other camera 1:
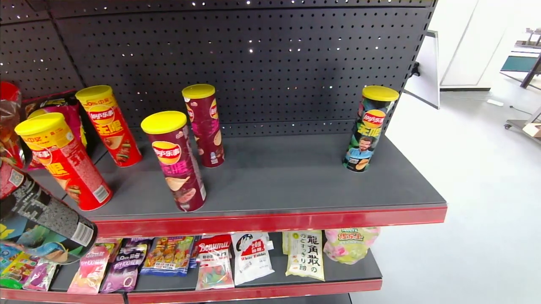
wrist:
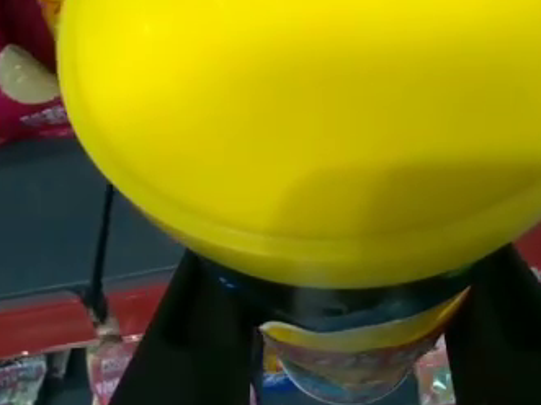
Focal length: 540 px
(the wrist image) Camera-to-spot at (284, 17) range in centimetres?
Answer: That's 5.8 cm.
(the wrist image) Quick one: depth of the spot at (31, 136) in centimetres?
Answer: I'd estimate 48.5 cm.
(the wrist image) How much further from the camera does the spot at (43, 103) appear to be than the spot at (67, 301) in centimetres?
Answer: It's 9.8 cm farther away.
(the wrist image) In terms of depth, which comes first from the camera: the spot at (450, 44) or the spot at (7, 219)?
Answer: It looks like the spot at (450, 44) is nearer.
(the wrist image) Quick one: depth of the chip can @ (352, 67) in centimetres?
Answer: Close to 5.6 cm.
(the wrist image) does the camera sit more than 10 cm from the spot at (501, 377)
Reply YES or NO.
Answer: NO
